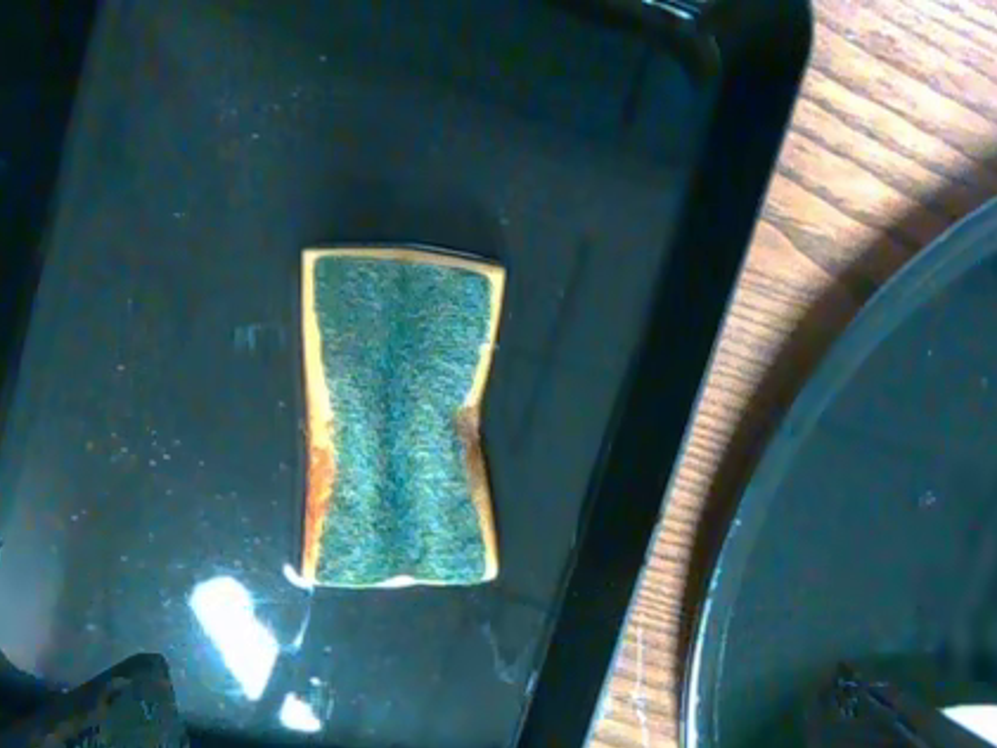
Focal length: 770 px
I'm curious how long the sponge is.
9.5 centimeters
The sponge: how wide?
4.9 centimeters
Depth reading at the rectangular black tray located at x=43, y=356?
21.5 centimeters
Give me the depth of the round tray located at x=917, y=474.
25.4 centimeters
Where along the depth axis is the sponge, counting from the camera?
21.4 centimeters
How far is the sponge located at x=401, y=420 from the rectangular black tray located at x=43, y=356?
10.3 centimeters
